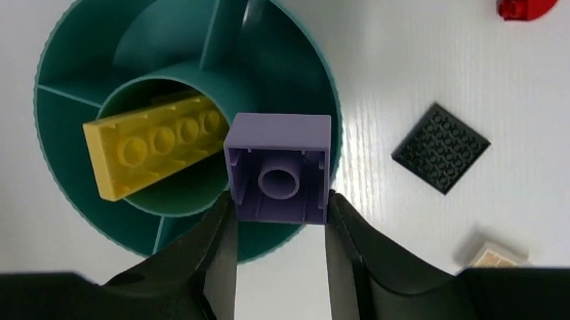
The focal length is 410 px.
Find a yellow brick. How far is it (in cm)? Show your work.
Location: (155, 146)
Edges: (149, 106), (167, 177)
Apparent size = √((167 - 149)² + (177 - 106)²) = 73 px
True size ≈ 3.2 cm
Distance = focal length × true size / apparent size = 410 × 3.2 / 73 = 18.0 cm
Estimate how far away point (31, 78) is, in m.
0.28
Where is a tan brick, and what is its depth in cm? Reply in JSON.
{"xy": [493, 254], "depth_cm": 27.9}
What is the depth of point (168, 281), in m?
0.07
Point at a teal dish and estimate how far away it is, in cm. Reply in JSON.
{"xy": [68, 57], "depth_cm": 19.9}
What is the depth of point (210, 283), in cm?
8.5
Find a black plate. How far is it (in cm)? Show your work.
Location: (441, 147)
Edges: (418, 177), (463, 122)
Apparent size = √((463 - 418)² + (177 - 122)²) = 71 px
True size ≈ 4.8 cm
Distance = focal length × true size / apparent size = 410 × 4.8 / 71 = 27.7 cm
